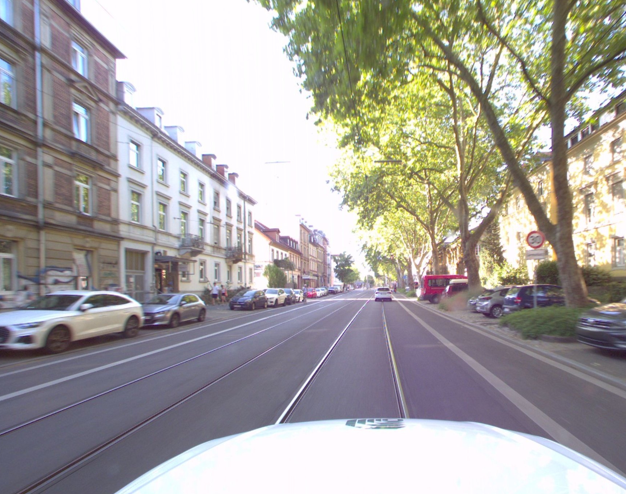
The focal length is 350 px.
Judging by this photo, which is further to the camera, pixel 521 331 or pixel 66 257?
pixel 66 257

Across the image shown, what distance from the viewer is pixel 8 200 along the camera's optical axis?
55.5 feet

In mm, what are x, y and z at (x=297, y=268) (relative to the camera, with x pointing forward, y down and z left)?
(70477, 4393, 2520)

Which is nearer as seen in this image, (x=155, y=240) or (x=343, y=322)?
(x=343, y=322)

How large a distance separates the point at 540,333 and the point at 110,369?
34.5ft

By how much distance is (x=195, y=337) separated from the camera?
1266cm

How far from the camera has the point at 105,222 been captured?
71.9 ft

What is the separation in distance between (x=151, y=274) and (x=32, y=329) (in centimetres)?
1588

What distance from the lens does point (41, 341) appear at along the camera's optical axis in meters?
10.1

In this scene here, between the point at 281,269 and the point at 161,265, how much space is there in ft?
88.5

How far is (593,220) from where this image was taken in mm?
24682

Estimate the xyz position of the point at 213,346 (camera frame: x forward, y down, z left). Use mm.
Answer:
(9757, 2671, 2559)

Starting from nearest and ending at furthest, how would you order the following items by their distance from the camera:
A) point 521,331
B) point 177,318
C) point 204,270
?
point 521,331 → point 177,318 → point 204,270

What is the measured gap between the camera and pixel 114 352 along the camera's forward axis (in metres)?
10.1

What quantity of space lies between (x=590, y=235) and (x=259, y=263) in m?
40.4

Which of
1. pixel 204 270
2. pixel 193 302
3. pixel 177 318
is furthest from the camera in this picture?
pixel 204 270

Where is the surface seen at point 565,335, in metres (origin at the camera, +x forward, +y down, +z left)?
(8.33, 2.32, -6.80)

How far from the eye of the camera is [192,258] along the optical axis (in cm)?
3138

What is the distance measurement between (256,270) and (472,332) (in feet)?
120

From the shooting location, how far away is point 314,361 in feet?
23.4

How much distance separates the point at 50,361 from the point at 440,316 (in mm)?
15321

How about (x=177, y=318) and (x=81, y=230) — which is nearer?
(x=177, y=318)

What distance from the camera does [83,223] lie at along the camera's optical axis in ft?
67.3
